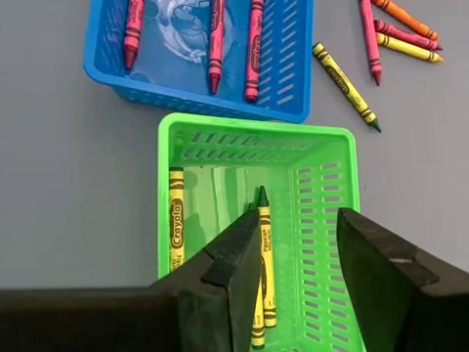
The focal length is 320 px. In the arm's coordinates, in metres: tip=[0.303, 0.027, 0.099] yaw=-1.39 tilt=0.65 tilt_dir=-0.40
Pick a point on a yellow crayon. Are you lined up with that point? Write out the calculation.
Yellow crayon: pixel (176, 211)
Going straight down, the gripper lands at: (220, 228)
Offset right in the image ≈ -0.031 m
Offset up in the image ≈ 0.010 m
Image right, in the arm's axes = (cos(yaw), sin(yaw)) = (cos(-1.39), sin(-1.39)) = (0.180, -0.984)
Image up, in the arm's axes = (-sin(yaw), cos(yaw)) = (0.984, 0.180)
Move = offset right · image right + offset up · image up = -0.031 · (0.180, -0.984) + 0.010 · (0.984, 0.180) = (0.004, 0.032) m
Target = tip + move = (0.303, 0.027) + (0.004, 0.032) = (0.307, 0.059) m
Distance to move = √(0.004² + 0.032²) = 0.032 m
Lined up (within 0.02 m)? 0.032 ≥ 0.02, so no
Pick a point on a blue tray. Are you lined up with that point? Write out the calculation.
Blue tray: pixel (289, 59)
Going straight down, the gripper lands at: (220, 228)
Offset right in the image ≈ 0.030 m
Offset up in the image ≈ 0.103 m
Image right, in the arm's axes = (cos(yaw), sin(yaw)) = (cos(-1.39), sin(-1.39)) = (0.180, -0.984)
Image up, in the arm's axes = (-sin(yaw), cos(yaw)) = (0.984, 0.180)
Move = offset right · image right + offset up · image up = 0.030 · (0.180, -0.984) + 0.103 · (0.984, 0.180) = (0.107, -0.011) m
Target = tip + move = (0.303, 0.027) + (0.107, -0.011) = (0.410, 0.016) m
Distance to move = √(0.107² + (-0.011)²) = 0.108 m
Lined up (within 0.02 m)? 0.108 ≥ 0.02, so no
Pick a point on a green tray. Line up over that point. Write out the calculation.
Green tray: pixel (323, 186)
Going straight down, the gripper lands at: (220, 228)
Offset right in the image ≈ 0.063 m
Offset up in the image ≈ 0.028 m
Image right, in the arm's axes = (cos(yaw), sin(yaw)) = (cos(-1.39), sin(-1.39)) = (0.180, -0.984)
Image up, in the arm's axes = (-sin(yaw), cos(yaw)) = (0.984, 0.180)
Move = offset right · image right + offset up · image up = 0.063 · (0.180, -0.984) + 0.028 · (0.984, 0.180) = (0.039, -0.057) m
Target = tip + move = (0.303, 0.027) + (0.039, -0.057) = (0.342, -0.030) m
Distance to move = √(0.039² + (-0.057)²) = 0.069 m
Lined up before moving (within 0.02 m)? 0.069 ≥ 0.02, so no
